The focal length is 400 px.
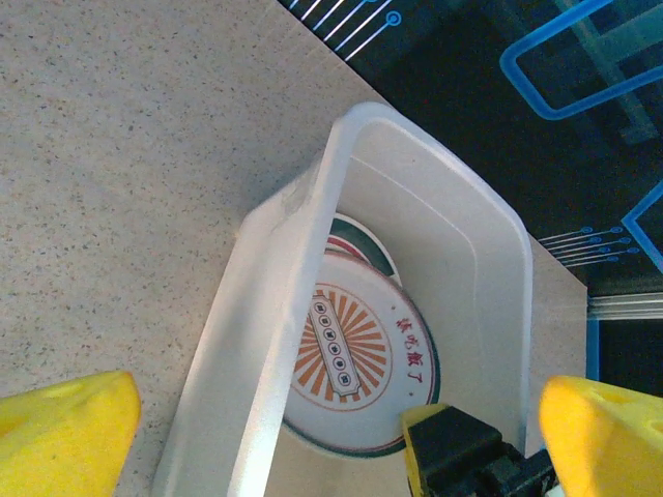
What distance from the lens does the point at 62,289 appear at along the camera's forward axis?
0.293m

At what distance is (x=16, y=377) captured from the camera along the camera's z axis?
0.269 metres

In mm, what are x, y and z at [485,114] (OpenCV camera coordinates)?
(208, -181, 542)

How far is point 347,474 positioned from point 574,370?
571mm

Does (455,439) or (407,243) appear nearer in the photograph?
(455,439)

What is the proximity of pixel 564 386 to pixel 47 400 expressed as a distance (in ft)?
0.337

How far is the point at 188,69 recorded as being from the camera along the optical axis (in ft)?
1.264

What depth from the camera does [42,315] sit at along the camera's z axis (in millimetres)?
284

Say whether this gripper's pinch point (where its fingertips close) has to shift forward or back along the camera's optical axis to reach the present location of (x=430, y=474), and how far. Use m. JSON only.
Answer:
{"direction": "forward", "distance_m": 0.143}

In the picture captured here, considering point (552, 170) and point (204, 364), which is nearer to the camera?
point (204, 364)

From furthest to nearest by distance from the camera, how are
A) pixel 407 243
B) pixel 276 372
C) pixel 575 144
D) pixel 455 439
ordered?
1. pixel 575 144
2. pixel 407 243
3. pixel 455 439
4. pixel 276 372

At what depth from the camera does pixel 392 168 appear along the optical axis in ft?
1.055

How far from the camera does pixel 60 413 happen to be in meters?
0.070

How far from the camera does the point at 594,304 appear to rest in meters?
0.886

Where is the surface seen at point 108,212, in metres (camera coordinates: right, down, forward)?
(-0.179, -0.028, 0.322)

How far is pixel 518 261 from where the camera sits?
0.357m

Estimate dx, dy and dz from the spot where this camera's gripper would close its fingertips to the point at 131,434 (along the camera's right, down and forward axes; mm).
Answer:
(-48, 9, -1)

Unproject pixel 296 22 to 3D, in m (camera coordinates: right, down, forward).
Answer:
(-0.042, -0.271, 0.481)

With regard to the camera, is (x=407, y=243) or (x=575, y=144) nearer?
(x=407, y=243)

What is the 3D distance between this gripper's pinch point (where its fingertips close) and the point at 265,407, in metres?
0.109

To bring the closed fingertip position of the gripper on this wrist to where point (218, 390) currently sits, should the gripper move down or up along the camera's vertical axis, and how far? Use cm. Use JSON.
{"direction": "down", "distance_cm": 5.6}

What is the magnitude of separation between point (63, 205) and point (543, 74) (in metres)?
0.513

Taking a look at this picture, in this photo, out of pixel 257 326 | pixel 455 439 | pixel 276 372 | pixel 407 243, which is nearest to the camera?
pixel 276 372

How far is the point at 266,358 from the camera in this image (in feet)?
0.649

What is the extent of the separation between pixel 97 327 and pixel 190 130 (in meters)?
0.190

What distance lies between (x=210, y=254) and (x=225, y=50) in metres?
0.215

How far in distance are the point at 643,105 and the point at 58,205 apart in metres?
0.615
